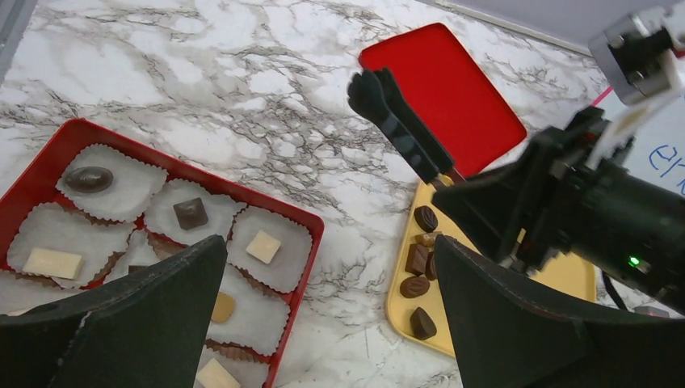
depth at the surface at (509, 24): 69.6 cm.
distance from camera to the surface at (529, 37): 70.6 cm.
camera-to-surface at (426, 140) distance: 30.0 cm.
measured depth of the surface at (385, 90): 31.0 cm.
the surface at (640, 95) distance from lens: 16.6 cm.
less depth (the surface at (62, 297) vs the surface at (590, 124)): The surface at (590, 124).
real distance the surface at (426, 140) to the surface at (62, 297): 33.4 cm.
